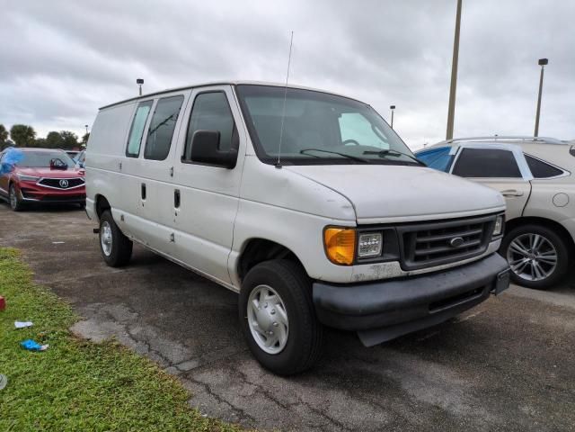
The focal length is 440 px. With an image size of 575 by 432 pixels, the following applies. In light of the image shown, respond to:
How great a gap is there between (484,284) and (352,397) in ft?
4.12

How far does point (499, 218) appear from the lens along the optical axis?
11.9 feet

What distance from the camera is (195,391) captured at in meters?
2.83

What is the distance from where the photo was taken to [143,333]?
3.71 metres

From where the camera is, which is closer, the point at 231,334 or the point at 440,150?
the point at 231,334

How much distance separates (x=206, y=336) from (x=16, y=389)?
1400 millimetres

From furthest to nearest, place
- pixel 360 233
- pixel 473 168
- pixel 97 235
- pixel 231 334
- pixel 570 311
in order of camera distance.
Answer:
pixel 97 235, pixel 473 168, pixel 570 311, pixel 231 334, pixel 360 233

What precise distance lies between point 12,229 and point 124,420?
7.70m

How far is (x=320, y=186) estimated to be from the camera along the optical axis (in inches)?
106

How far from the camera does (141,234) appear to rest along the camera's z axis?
15.6 ft

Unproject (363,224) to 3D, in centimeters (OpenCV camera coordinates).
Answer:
(44, 5, 255)

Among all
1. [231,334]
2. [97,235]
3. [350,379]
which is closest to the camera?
[350,379]

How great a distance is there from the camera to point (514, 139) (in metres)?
5.72

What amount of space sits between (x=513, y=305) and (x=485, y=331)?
3.11 feet

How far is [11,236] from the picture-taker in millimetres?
7863

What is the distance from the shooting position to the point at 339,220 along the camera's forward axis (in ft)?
8.29

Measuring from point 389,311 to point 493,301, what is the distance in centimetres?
275

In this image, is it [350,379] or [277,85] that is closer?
[350,379]

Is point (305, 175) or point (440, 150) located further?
point (440, 150)

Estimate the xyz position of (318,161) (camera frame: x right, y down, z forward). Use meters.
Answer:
(0.23, -0.40, 3.23)

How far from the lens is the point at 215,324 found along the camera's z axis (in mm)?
3967

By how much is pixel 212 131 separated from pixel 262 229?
0.82m

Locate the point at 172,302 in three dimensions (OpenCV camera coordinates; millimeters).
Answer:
(-1179, 893, 4496)
